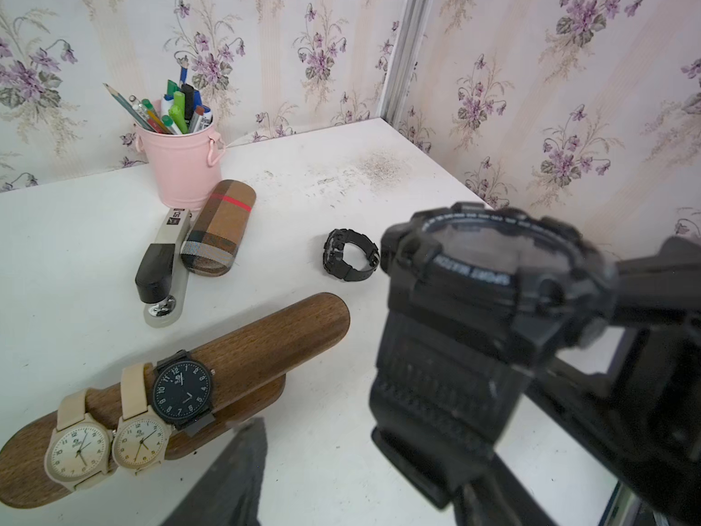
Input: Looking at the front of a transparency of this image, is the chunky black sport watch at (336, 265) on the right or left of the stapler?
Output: right
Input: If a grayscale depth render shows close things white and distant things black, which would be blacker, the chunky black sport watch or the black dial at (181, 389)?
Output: the chunky black sport watch
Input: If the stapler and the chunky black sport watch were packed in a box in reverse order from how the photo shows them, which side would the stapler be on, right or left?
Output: right
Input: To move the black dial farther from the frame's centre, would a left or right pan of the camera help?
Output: right
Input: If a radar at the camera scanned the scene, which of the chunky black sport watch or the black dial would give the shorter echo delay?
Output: the black dial
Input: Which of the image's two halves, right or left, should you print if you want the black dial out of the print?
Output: right
